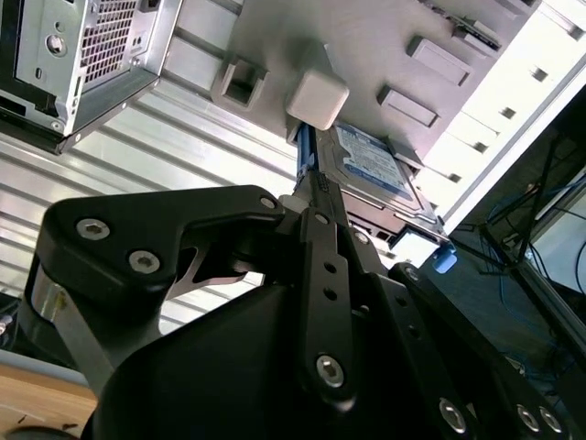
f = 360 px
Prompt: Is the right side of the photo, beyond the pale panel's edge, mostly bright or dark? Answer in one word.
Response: Dark

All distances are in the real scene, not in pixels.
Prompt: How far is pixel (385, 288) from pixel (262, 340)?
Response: About 4.0 cm.

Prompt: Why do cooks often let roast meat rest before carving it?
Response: Resting helps the meat keep more of its juices when it is cut.

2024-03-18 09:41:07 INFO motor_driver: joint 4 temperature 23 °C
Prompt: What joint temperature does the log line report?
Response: 23 °C

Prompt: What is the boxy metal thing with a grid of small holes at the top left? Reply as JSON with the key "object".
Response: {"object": "metal computer case or chassis"}

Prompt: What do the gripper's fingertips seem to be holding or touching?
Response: The fingertips seem to be at the edge of a hard drive with a pale label.

